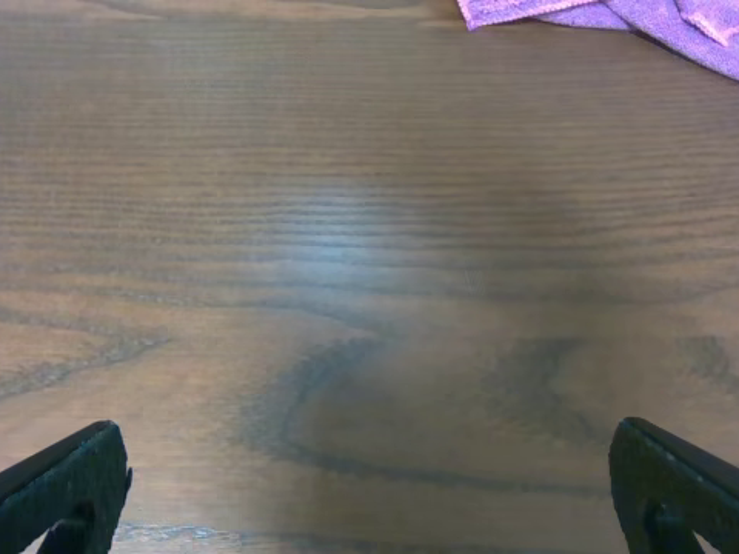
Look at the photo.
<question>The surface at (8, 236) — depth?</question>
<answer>~20.0 centimeters</answer>
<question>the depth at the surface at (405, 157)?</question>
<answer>~23.0 centimeters</answer>
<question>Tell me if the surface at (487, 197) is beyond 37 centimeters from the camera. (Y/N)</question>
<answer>N</answer>
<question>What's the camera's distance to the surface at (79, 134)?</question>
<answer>~22.5 centimeters</answer>
